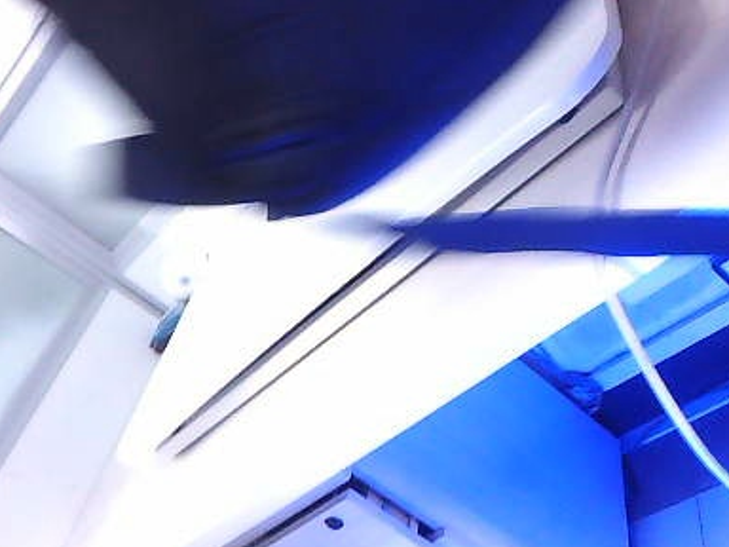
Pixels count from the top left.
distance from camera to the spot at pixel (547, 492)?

119.6 centimeters

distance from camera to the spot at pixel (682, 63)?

64.2 centimeters

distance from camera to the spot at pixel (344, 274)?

78.8 centimeters

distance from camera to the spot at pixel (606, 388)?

141.9 centimeters

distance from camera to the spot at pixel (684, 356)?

136.0 centimeters

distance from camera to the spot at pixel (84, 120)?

123.5 centimeters

